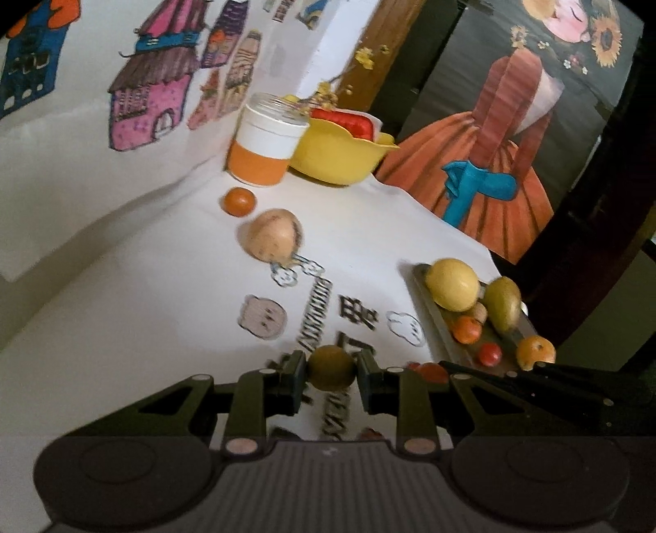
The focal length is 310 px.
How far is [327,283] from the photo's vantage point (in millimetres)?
272

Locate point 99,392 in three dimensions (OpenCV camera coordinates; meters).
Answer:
(-0.119, 0.056, 0.115)

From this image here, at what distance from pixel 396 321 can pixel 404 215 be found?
29.0cm

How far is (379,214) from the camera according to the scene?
461 mm

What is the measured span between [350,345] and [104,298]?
17.8 centimetres

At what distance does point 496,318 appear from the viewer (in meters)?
0.33

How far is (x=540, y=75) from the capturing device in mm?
557

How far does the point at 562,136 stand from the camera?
0.65 meters

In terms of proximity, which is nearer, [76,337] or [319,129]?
[76,337]

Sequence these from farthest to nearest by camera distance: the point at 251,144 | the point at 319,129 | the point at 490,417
the point at 319,129, the point at 251,144, the point at 490,417

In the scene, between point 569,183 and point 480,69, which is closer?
point 480,69

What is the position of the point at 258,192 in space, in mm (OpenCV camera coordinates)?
(-88, -112, 353)

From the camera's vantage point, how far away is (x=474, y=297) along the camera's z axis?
0.30 meters

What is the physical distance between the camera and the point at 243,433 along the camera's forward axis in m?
0.06

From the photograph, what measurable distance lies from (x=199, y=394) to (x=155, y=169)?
189 millimetres

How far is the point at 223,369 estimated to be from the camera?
165 mm

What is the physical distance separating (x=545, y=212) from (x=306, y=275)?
94.7 centimetres
